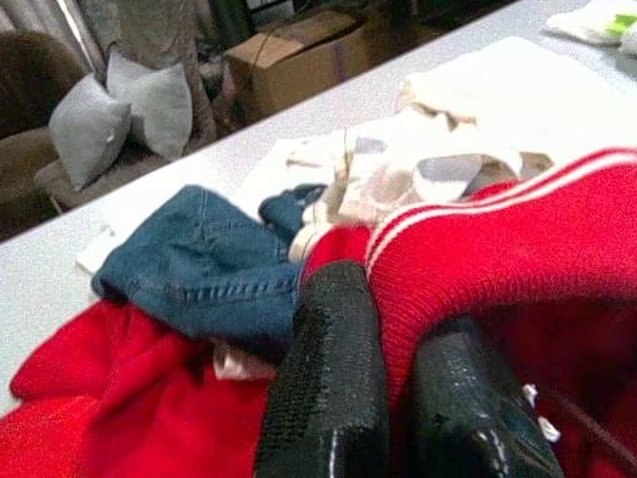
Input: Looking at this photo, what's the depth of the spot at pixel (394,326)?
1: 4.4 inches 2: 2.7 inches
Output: 2
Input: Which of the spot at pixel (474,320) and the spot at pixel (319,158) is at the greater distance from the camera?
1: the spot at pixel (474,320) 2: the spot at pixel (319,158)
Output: 2
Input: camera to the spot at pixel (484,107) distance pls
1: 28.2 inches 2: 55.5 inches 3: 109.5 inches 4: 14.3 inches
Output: 4
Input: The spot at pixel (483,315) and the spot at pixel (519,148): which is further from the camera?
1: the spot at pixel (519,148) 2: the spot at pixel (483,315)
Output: 1
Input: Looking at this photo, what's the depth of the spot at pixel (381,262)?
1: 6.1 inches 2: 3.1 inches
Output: 2
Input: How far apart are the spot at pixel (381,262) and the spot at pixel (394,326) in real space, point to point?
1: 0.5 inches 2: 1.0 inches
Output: 1
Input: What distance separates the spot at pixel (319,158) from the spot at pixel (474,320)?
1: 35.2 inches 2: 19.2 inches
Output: 2
